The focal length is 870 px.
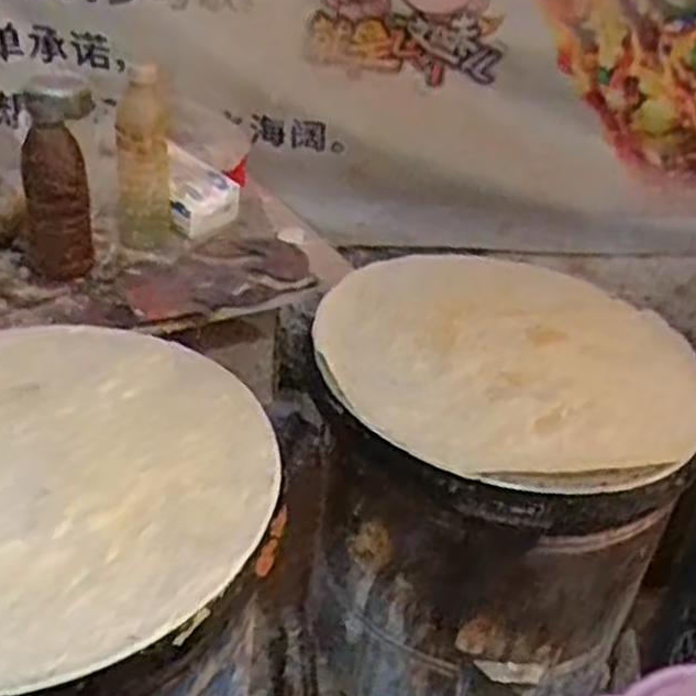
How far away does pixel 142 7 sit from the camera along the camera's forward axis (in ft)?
3.835

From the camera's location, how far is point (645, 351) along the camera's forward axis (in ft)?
2.800

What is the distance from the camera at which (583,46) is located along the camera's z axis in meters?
1.179

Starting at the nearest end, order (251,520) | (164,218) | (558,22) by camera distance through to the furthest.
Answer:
(251,520)
(164,218)
(558,22)

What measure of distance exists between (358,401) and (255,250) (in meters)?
0.386

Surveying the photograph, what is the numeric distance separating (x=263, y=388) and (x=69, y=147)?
0.382 metres

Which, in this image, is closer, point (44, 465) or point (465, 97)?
point (44, 465)

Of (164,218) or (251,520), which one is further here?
(164,218)

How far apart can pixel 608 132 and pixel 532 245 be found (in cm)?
21.1

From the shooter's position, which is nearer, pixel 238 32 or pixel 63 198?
pixel 63 198

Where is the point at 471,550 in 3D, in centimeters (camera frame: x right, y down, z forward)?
(10.8, 17.8, 76.2)

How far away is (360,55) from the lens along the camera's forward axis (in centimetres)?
122.0

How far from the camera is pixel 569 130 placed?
127.6 centimetres

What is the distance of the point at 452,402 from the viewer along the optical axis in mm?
764

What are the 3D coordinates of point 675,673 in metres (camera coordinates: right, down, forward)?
(0.132, 0.131, 0.347)

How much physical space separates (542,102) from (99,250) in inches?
25.45

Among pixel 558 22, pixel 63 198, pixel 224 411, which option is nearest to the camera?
pixel 224 411

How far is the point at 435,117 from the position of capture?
48.95 inches

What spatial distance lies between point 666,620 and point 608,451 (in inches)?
16.92

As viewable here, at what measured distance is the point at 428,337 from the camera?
0.821 m

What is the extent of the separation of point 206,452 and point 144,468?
4.7 cm

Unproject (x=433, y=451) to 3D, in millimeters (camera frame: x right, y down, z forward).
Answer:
(71, 86, 720)

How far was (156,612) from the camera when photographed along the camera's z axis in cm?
56.2
